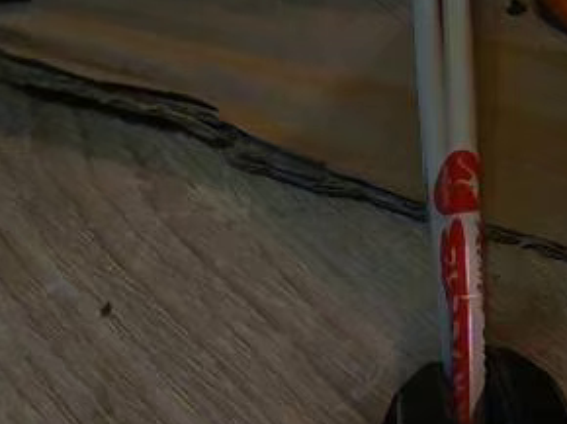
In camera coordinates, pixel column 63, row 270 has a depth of 139 mm.
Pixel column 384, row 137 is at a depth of 130 mm.
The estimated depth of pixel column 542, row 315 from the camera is 112 mm.
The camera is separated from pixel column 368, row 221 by 127 mm.
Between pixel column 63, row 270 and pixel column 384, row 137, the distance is 58 mm.
